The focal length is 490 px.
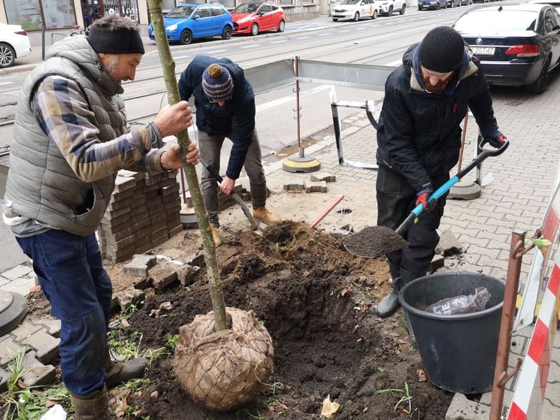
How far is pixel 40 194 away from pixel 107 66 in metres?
0.71

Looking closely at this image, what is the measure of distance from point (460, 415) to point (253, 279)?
2067 millimetres

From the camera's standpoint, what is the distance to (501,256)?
466 centimetres

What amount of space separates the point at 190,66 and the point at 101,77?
2.39 meters

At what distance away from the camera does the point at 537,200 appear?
5859 millimetres

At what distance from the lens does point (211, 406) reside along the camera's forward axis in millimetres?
2759

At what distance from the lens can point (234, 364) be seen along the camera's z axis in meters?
2.69

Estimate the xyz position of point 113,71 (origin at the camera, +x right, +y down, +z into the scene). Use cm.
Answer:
(-82, -69, 243)

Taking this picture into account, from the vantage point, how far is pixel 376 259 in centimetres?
458

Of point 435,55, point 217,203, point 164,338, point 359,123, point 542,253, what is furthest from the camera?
point 359,123

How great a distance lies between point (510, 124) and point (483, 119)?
6.14m

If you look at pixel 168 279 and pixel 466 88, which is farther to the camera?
pixel 168 279

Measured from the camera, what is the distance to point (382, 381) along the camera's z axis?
3.14m

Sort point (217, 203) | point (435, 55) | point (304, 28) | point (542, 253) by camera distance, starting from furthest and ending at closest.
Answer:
point (304, 28) → point (217, 203) → point (435, 55) → point (542, 253)

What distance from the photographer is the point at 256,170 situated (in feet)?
17.4

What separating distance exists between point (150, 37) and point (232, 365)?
2250 centimetres

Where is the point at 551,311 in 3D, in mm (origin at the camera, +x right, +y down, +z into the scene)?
(1187, 444, 2185)

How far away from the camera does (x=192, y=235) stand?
16.7 ft

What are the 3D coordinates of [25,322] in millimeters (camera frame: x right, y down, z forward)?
(-1931, 857, 3701)

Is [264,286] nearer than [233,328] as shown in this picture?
No

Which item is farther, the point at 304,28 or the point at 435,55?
the point at 304,28

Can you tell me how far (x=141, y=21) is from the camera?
26673mm

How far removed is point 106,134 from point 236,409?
1.74 meters
